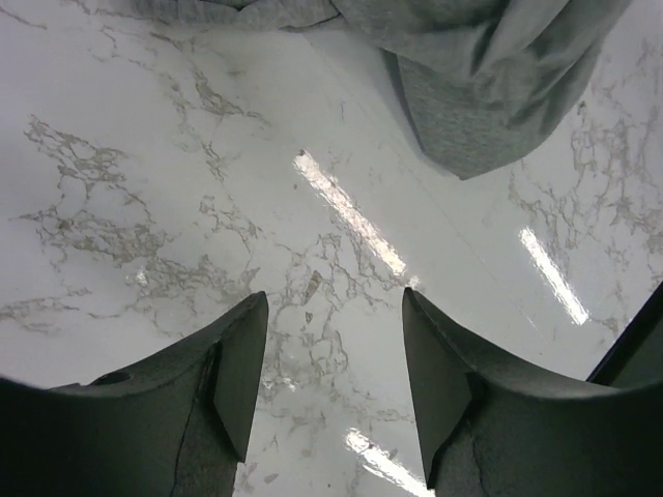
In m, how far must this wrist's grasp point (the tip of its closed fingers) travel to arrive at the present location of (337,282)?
0.145

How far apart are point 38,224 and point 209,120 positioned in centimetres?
11.1

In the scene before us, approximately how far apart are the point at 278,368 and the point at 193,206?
12.7 centimetres

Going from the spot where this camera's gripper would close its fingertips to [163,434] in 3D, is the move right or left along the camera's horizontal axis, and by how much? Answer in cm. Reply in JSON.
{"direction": "left", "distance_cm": 2.5}

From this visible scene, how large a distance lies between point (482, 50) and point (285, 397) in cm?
26.3

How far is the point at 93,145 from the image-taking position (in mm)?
225

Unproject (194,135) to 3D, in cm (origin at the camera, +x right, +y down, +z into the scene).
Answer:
(-8.6, -6.9, 24.3)

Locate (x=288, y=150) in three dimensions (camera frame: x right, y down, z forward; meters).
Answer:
(-0.032, -0.065, 0.265)

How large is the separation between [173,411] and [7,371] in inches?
9.21

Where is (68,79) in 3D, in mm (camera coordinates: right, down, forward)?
(-144, -92, 216)

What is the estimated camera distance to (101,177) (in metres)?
0.229

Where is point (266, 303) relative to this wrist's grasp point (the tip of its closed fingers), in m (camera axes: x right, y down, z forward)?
(-0.025, 0.002, 0.003)

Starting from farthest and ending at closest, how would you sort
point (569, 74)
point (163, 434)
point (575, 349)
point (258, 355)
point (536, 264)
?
1. point (575, 349)
2. point (536, 264)
3. point (569, 74)
4. point (258, 355)
5. point (163, 434)

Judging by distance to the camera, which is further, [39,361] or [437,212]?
[437,212]

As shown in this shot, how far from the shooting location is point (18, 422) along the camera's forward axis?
0.125 ft

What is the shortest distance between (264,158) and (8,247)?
0.493 feet

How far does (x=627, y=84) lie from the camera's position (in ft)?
1.200

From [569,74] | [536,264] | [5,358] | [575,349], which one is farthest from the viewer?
[575,349]

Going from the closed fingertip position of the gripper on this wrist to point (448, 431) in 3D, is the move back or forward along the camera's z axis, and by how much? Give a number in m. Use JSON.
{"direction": "back", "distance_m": 0.061}

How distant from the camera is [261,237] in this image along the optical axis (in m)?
0.268

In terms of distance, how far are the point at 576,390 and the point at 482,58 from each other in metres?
0.228

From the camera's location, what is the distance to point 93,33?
216mm

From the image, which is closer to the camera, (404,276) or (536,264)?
(404,276)

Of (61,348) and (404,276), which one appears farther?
(404,276)

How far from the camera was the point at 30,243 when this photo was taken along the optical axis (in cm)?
22.2

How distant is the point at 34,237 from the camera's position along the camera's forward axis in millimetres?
222

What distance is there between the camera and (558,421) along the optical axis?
0.047 metres
